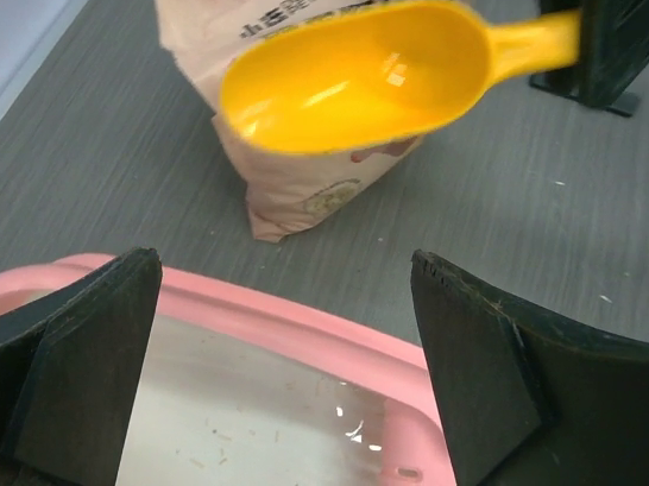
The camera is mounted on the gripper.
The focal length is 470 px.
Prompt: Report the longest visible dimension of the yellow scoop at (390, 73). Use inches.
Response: 6.3 in

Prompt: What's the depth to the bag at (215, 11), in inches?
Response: 12.9 in

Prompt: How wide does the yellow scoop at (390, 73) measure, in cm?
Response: 5.9 cm

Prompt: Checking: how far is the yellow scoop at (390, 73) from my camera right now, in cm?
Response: 21.7 cm

